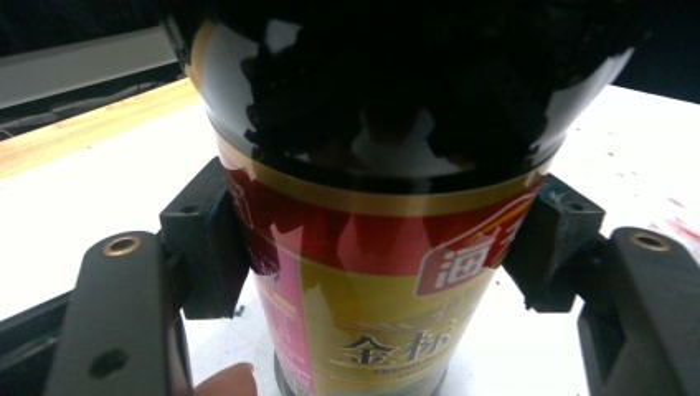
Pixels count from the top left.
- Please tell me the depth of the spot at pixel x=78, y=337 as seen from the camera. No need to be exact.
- 53 millimetres.
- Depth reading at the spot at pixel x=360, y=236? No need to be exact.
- 61 millimetres.
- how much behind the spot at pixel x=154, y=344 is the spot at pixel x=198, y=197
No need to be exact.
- 28 millimetres.
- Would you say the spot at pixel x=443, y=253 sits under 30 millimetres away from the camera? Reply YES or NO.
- NO.
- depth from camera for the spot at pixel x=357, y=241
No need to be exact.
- 62 millimetres.
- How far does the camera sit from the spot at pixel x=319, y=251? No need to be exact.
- 66 millimetres.
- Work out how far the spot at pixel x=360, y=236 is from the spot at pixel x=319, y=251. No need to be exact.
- 9 millimetres.
